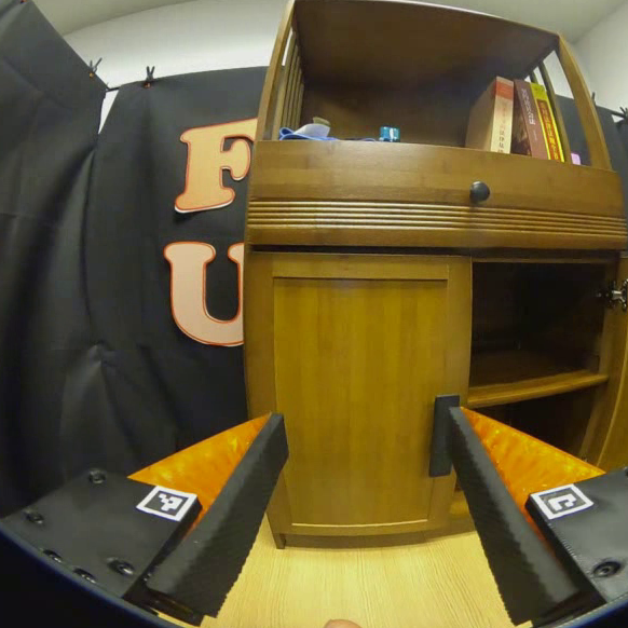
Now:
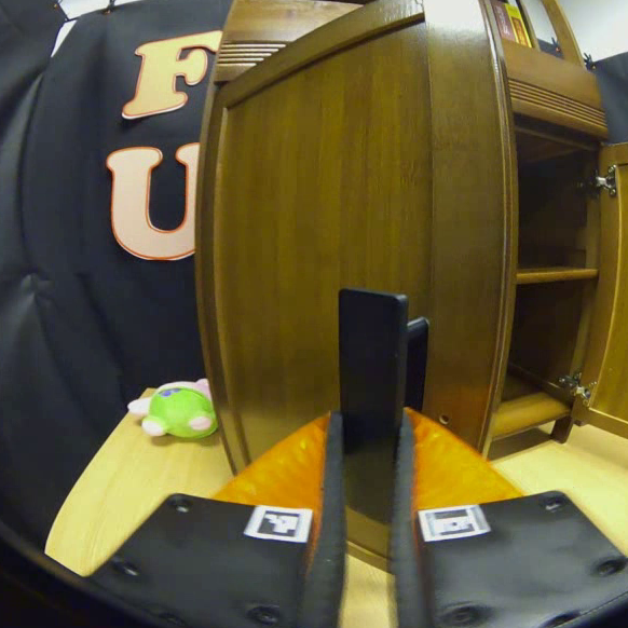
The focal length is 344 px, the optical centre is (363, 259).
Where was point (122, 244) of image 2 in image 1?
[182, 328]
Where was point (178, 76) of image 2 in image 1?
[224, 169]
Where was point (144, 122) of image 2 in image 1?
[195, 216]
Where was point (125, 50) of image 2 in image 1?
[171, 133]
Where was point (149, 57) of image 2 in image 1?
[194, 146]
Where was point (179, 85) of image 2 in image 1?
[226, 180]
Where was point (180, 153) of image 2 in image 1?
[231, 251]
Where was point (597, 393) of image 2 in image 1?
hidden
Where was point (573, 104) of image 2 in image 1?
[590, 219]
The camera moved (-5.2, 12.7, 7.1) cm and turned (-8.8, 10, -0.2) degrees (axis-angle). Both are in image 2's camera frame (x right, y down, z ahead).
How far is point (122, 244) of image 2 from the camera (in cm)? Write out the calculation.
In image 1: (182, 328)
Lens distortion: too large to triangulate
Estimated depth ≈ 69.0 cm
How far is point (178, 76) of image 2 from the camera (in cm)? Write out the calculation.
In image 1: (224, 169)
Lens distortion: too large to triangulate
Estimated depth ≈ 68.2 cm
